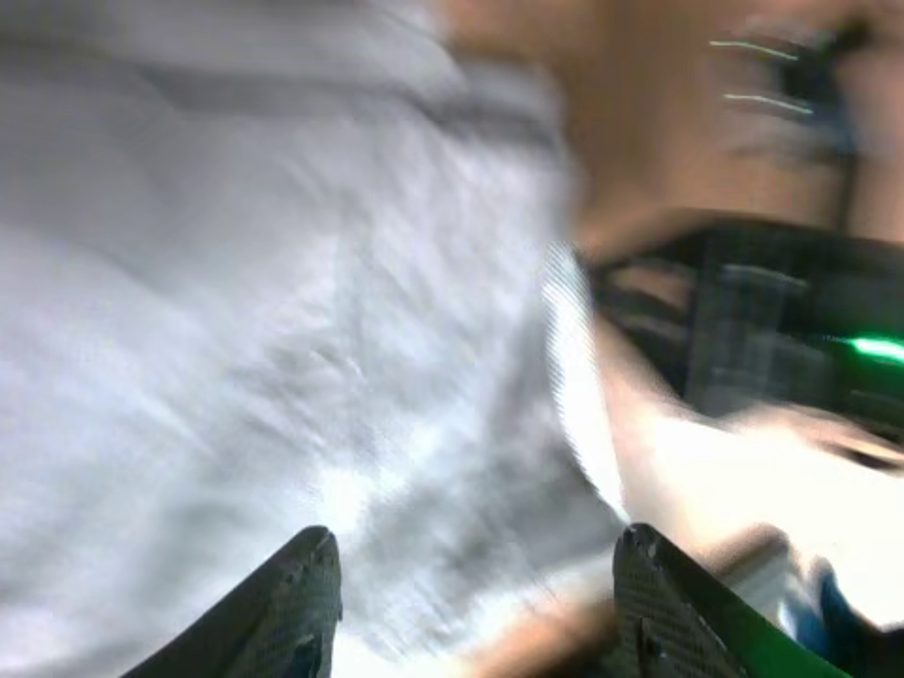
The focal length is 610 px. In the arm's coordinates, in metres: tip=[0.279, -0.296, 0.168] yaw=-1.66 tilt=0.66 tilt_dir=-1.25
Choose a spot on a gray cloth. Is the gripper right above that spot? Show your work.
Gray cloth: at (225, 281)
Spot straight below the gripper: (212, 348)
Error right in the picture ≈ 0.007 m
Error up in the picture ≈ 0.026 m
Picture right, in the arm's axes = (cos(yaw), sin(yaw)) = (cos(-1.66), sin(-1.66)) = (-0.089, -0.996)
Picture up, in the arm's axes = (-sin(yaw), cos(yaw)) = (0.996, -0.089)
Move = error right × picture right + error up × picture up = 0.007 × (-0.089, -0.996) + 0.026 × (0.996, -0.089) = (0.025, -0.009) m
Goal = tip + move = (0.279, -0.296) + (0.025, -0.009) = (0.304, -0.305) m
Length of the move = √(0.025² + (-0.009)²) = 0.027 m
Lined up (within 0.02 m)? 0.027 ≥ 0.02, so no
